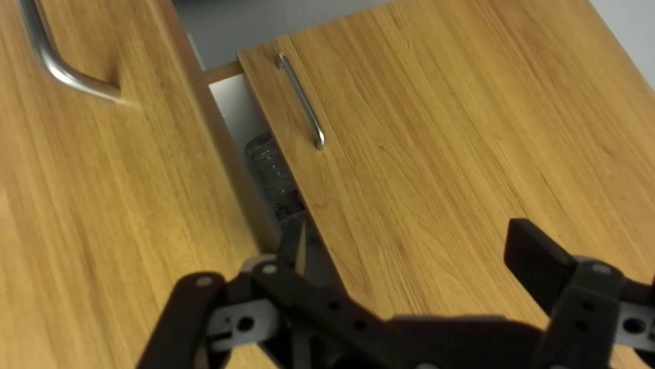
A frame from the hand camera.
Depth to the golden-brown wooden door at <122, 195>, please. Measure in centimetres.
18.8 centimetres
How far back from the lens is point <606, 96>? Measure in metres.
0.442 metres
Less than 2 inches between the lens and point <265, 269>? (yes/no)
no
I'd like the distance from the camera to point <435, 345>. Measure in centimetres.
8.7 centimetres
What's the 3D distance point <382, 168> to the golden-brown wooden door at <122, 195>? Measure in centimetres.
25.4 centimetres
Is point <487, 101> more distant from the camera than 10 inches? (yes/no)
yes
